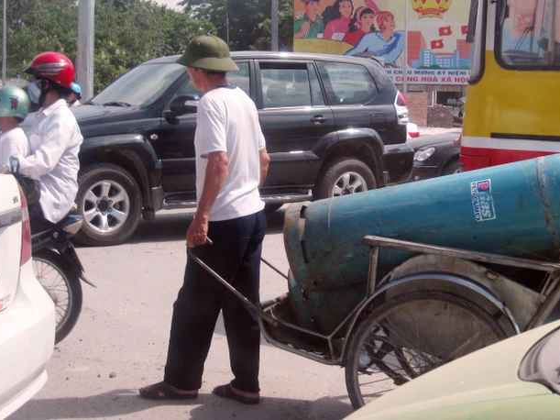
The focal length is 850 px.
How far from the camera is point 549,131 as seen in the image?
6038mm

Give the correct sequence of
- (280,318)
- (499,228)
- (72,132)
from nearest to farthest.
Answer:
(499,228) → (280,318) → (72,132)

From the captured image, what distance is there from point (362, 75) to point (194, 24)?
157ft

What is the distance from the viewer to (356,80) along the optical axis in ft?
33.1

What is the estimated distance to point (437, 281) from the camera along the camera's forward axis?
3.68 m

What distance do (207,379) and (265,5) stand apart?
201ft

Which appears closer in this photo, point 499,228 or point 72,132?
point 499,228

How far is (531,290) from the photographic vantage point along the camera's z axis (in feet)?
12.1

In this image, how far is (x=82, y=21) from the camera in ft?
43.0

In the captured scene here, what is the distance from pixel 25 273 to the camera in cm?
360

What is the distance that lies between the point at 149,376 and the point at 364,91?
5962 mm

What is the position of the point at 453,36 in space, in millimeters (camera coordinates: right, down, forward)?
(8440, -8465, 41309)

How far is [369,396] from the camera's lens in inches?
159

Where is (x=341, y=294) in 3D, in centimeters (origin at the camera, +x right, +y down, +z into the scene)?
(30, 41, 416)

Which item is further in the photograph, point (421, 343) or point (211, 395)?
point (211, 395)

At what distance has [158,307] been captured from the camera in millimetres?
6370

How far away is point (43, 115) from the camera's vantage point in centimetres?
515

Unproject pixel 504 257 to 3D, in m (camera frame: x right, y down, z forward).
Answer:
(0.96, 0.20, 3.62)

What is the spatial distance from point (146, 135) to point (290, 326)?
474 centimetres

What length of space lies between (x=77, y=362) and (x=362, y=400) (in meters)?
1.96

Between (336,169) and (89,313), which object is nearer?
(89,313)

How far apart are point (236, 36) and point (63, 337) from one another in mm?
61925

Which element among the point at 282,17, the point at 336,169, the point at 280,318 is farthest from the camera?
the point at 282,17
